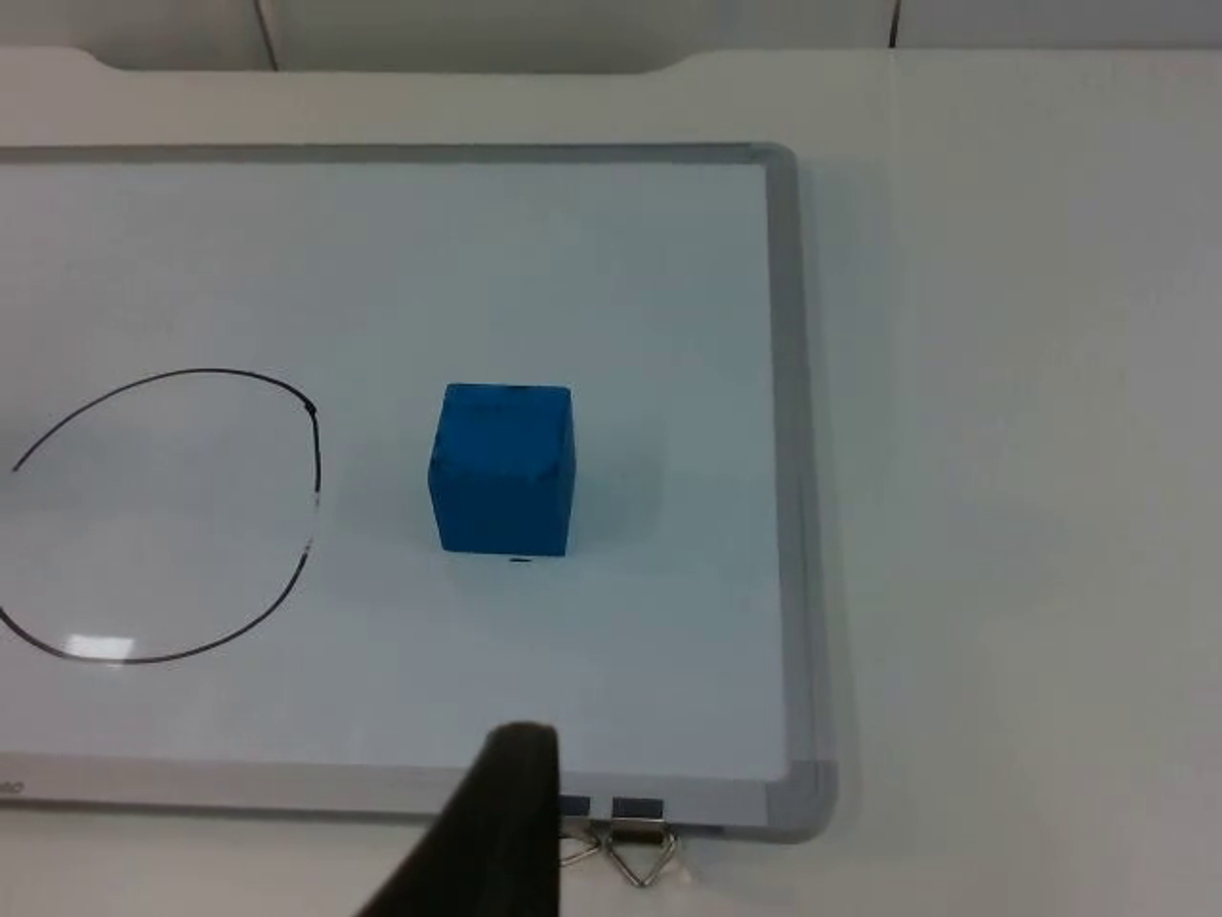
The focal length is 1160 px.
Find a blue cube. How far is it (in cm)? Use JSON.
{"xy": [503, 469], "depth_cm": 43.9}
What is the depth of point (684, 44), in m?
0.744
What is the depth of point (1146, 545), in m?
0.476
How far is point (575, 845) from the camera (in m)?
0.404
